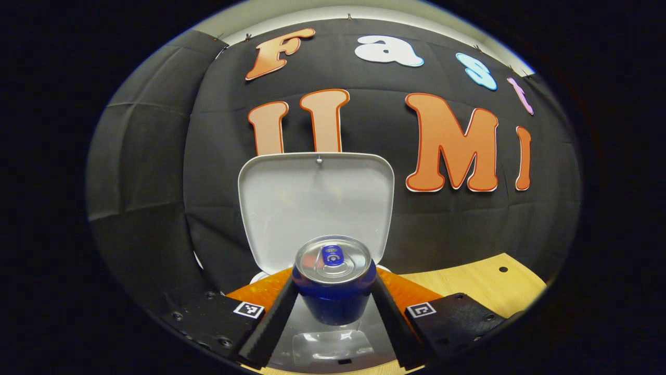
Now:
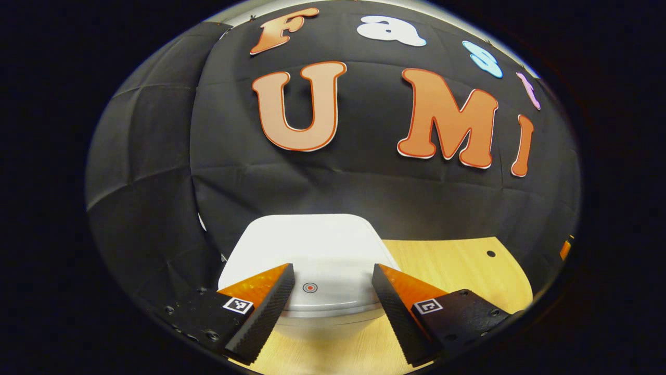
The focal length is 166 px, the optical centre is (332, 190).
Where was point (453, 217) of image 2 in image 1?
[465, 244]
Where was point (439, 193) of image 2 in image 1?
[450, 224]
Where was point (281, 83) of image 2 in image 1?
[279, 115]
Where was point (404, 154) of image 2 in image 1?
[413, 190]
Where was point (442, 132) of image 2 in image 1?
[449, 160]
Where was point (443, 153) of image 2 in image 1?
[452, 183]
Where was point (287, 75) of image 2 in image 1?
[285, 105]
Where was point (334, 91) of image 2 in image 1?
[337, 123]
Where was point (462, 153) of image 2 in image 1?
[470, 180]
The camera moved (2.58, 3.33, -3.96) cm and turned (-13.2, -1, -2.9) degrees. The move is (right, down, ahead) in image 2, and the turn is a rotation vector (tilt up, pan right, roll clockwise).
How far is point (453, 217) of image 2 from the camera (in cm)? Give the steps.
Same point in image 1: (465, 244)
Lens distortion: too large to triangulate
Estimated depth ≈ 55.5 cm
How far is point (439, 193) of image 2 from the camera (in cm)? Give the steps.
Same point in image 1: (450, 224)
Lens distortion: too large to triangulate
Estimated depth ≈ 52.0 cm
